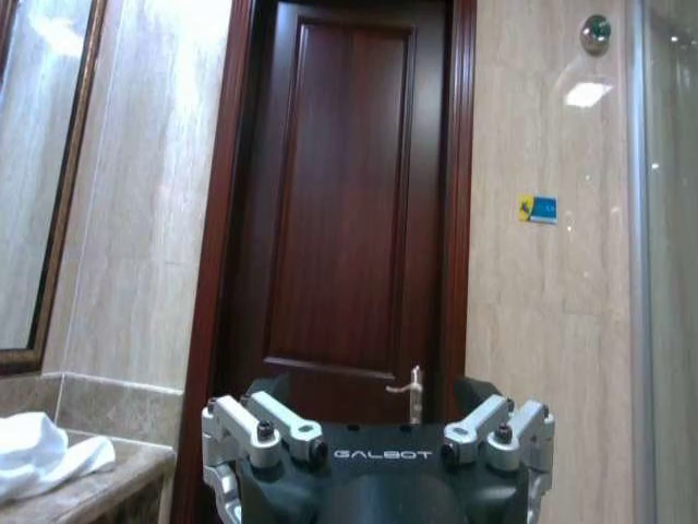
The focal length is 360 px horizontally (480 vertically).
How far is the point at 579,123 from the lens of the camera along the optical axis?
109.8 centimetres

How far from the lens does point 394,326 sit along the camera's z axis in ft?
3.712

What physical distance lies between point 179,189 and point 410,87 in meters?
0.799

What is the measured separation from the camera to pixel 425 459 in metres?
0.118

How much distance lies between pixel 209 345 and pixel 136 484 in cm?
30.2

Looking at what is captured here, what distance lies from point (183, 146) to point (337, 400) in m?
0.768

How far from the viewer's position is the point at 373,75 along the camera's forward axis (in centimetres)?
123.6

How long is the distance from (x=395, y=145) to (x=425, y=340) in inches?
19.43

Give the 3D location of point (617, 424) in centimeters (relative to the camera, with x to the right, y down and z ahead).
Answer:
(73.6, 33.3, 98.7)

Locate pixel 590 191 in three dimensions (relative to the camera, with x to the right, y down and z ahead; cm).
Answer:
(71.6, -16.6, 107.2)

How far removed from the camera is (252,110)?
119.2 centimetres

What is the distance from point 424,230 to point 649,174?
654 mm

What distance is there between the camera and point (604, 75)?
111.6cm

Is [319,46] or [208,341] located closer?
[208,341]

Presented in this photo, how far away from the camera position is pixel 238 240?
3.774 ft

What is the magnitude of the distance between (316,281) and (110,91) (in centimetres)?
80.6

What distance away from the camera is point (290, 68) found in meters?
1.243

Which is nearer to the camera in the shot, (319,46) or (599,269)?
(599,269)

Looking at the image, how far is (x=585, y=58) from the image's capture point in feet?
3.684

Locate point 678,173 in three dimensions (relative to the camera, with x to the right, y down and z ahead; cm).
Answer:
(91.9, -19.4, 100.4)
